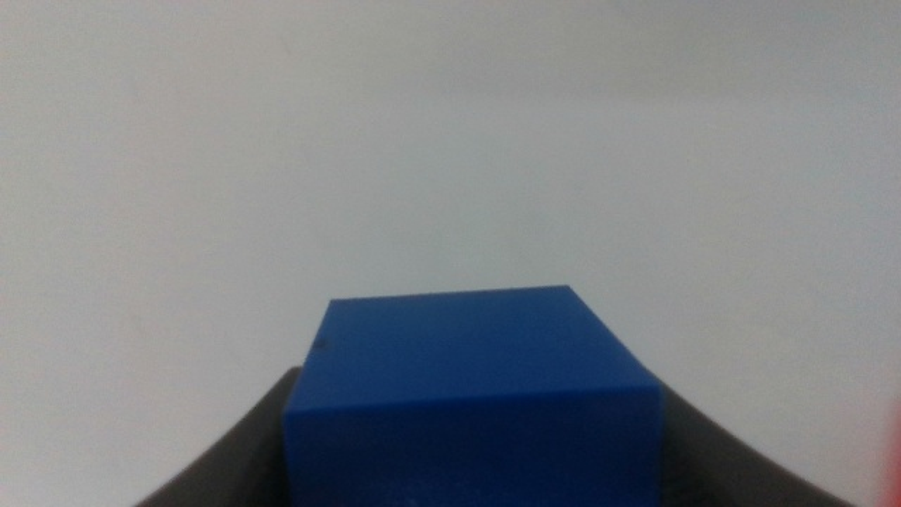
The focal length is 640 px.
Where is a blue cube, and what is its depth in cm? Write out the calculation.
Location: (473, 400)
Edges: (290, 396), (660, 396)
Apparent span = 660 − 290 = 370 px
True span ≈ 5.7 cm
Distance = focal length × true span ÷ apparent span = 640 × 5.7 ÷ 370 = 9.9 cm
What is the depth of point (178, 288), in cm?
21.7
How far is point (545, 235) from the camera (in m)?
0.23
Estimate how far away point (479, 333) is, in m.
0.13
